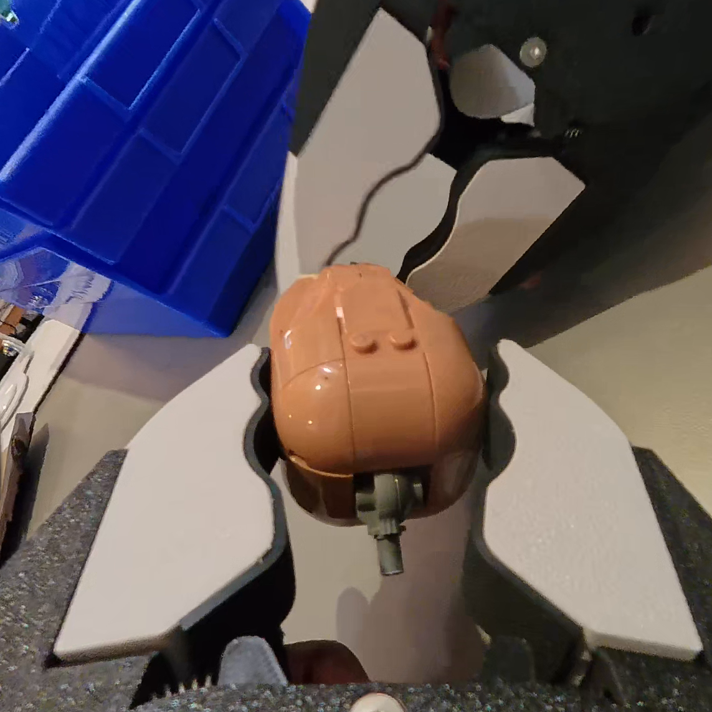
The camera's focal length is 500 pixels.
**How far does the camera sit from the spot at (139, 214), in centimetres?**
Somewhere near 25.0 cm.

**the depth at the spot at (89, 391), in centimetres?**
It's roughly 40.9 cm from the lens.

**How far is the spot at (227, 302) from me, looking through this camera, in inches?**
Somewhere near 11.8 in.

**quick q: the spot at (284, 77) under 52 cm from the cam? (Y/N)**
Y

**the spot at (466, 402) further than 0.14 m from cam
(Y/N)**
N

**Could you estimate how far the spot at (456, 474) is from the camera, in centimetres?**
Looks like 10.5 cm.

